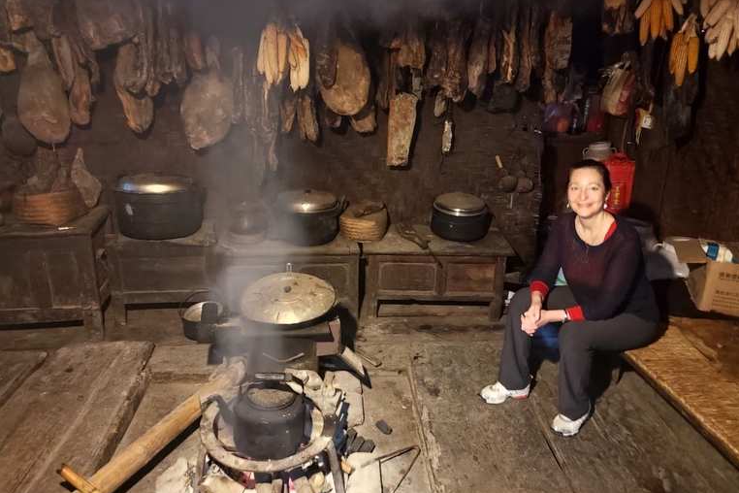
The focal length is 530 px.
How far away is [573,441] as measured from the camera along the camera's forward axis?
11.7ft

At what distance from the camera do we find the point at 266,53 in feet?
16.0

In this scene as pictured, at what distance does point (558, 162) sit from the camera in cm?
653

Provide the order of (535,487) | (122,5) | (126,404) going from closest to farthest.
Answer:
(535,487) < (126,404) < (122,5)

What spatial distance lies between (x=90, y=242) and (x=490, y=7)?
14.2 feet

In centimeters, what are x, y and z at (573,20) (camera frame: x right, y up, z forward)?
(220, 243, 574)

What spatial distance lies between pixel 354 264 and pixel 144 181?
2089mm

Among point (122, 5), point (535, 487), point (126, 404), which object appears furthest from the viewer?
point (122, 5)

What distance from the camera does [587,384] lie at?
11.6ft

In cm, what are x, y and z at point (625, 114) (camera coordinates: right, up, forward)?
(280, 145, 582)

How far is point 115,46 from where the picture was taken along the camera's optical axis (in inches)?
201

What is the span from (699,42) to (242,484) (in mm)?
5130

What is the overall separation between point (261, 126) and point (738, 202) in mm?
4397

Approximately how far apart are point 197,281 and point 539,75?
156 inches

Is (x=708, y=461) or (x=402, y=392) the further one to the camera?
(x=402, y=392)

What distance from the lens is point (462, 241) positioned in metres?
5.34

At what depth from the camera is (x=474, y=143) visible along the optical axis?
575 cm

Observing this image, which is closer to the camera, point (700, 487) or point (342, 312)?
point (700, 487)

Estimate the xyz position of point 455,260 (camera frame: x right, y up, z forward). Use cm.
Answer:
(85, -14, 523)

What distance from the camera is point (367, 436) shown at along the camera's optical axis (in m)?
3.78

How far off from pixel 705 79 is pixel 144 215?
5.31 meters

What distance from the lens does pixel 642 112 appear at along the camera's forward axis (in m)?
5.74

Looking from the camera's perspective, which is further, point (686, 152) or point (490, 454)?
point (686, 152)
